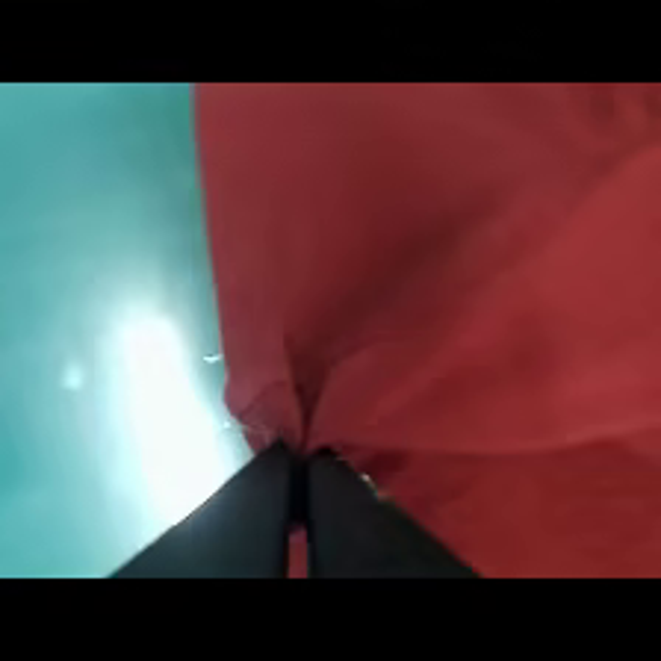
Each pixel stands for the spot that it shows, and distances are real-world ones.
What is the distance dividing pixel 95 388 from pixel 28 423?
0.037 meters

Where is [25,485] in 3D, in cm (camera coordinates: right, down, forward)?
(-14.2, 7.2, 35.5)

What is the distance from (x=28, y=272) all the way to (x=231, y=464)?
0.463 feet

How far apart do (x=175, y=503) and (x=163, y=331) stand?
87mm

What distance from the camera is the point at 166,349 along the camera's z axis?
0.360 m

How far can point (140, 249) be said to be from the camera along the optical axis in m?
0.361

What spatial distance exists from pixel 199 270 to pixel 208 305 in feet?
0.061

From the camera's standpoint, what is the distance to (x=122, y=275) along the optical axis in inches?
14.16

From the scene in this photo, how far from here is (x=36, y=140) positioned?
35.9 cm

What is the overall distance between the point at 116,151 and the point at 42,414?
138 millimetres

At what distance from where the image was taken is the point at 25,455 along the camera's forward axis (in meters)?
0.355

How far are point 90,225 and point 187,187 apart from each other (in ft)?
0.174

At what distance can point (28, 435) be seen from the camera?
354 millimetres

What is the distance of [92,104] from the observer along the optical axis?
0.361 meters

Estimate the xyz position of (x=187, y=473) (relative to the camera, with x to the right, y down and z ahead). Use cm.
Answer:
(-6.1, 6.6, 35.7)

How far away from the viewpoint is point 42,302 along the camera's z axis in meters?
0.357

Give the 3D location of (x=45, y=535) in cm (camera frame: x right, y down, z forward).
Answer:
(-13.1, 9.7, 35.4)

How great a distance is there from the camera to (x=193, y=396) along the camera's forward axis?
14.12 inches
